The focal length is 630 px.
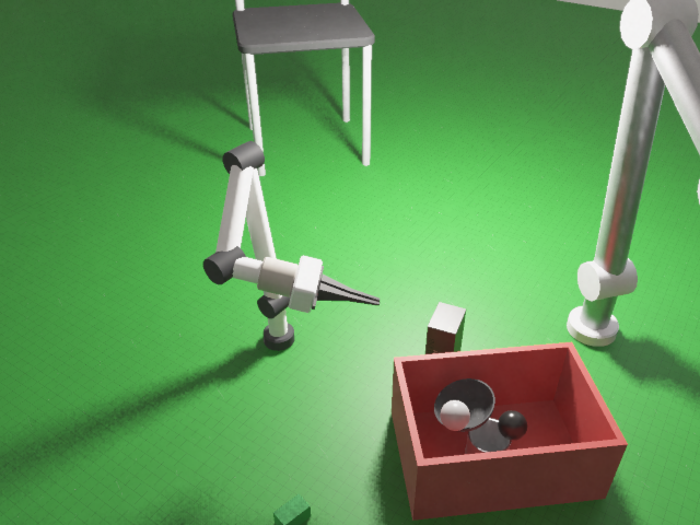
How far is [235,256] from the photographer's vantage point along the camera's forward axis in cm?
121.3

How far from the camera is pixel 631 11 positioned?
1187 mm

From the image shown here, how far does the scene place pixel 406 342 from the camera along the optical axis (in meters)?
1.563

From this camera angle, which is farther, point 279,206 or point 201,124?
point 201,124

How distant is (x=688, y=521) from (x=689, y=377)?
1.281 feet

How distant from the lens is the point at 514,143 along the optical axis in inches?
95.29

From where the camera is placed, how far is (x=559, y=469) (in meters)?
1.137

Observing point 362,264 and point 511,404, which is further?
point 362,264

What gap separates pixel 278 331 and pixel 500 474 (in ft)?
2.075

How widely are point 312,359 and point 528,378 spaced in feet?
1.659

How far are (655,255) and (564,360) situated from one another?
0.716m

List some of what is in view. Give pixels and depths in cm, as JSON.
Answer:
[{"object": "block", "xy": [292, 512], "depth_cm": 116.5}, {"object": "bowl", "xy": [471, 397], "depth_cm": 130.0}, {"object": "ball", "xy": [512, 424], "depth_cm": 119.9}]

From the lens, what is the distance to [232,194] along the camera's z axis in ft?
4.111

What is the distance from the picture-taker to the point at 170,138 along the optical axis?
8.123 ft

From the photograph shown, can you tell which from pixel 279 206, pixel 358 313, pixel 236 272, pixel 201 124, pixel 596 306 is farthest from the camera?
pixel 201 124

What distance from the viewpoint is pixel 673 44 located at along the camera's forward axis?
113.2cm

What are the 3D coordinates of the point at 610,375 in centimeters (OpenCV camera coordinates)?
(61.2, 26.6, 146.8)

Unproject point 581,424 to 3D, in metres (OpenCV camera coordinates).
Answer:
(0.469, 0.330, 1.270)
